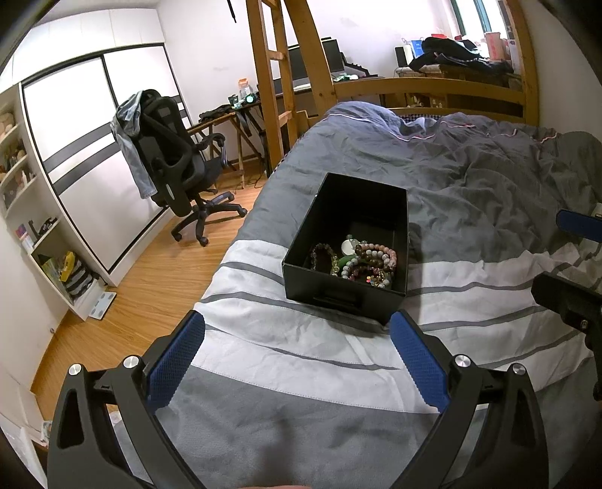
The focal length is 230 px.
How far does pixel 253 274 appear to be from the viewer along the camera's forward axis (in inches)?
10.65

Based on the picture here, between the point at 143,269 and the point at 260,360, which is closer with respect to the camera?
the point at 260,360

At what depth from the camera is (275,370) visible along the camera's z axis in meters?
0.163

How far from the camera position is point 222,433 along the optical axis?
0.396 ft

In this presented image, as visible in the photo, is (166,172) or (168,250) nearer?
(166,172)

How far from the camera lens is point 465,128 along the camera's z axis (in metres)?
0.485

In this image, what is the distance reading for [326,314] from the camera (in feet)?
0.743

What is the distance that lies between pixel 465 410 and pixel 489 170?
0.499 meters

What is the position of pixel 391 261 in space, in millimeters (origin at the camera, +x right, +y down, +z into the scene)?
(107, 13, 254)

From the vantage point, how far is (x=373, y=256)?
0.895 ft

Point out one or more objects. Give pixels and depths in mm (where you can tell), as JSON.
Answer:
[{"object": "striped bed cover", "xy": [301, 376], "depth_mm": 159}, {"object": "open black box", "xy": [338, 210], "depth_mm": 343}, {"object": "beaded bracelets", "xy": [358, 263]}]

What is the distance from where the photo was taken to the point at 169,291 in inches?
47.32

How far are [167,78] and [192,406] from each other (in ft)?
9.631

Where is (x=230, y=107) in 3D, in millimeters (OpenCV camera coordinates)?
(-573, -1191, 1615)

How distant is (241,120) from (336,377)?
1.898 metres

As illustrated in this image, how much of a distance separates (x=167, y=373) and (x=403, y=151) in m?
0.603

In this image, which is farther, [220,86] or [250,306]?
[220,86]

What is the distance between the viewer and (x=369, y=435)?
11.7 cm
